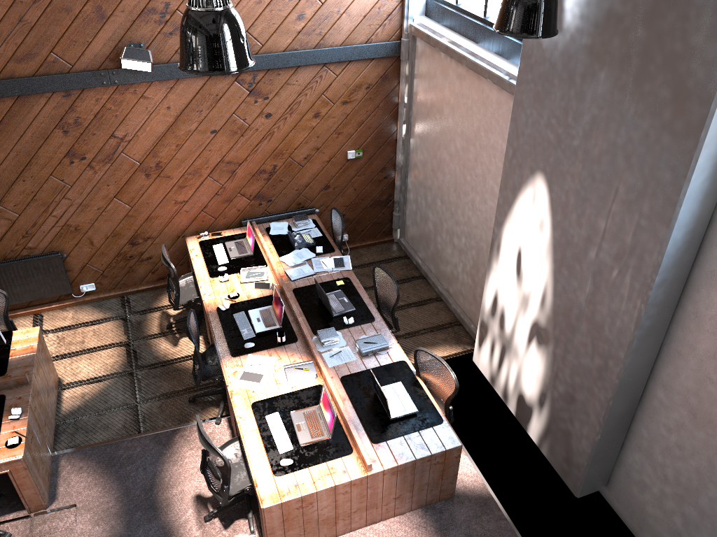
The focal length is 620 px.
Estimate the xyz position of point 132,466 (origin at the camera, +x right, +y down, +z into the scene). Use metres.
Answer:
(-2.15, 1.89, 5.93)

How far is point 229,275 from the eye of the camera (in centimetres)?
722

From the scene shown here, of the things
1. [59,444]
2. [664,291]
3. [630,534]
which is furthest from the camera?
[59,444]

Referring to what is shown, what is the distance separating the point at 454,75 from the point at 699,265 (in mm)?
3550

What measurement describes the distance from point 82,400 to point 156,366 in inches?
32.6

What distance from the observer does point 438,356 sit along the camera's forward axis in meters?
5.65

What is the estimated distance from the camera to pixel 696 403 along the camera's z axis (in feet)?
14.6

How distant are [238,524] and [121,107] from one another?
179 inches

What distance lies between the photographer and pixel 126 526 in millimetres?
5413

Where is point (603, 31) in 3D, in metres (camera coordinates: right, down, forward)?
(1.62, -1.58, 4.12)

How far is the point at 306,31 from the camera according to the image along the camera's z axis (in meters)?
7.11

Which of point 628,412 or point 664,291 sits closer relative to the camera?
point 664,291

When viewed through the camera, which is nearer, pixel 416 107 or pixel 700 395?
pixel 700 395

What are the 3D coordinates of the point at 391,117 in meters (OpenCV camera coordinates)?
(0.43, -1.98, 8.11)

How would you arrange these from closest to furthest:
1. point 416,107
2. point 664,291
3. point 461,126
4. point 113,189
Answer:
point 664,291 → point 461,126 → point 113,189 → point 416,107

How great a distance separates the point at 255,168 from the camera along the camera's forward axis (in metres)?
7.82

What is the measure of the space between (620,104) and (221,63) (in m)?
2.58

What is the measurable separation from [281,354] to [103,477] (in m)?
1.99

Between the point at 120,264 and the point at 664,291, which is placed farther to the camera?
the point at 120,264

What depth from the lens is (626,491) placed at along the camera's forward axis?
17.7ft

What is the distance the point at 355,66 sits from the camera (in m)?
7.55

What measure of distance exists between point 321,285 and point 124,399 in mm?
2436

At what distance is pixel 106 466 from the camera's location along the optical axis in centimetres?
591
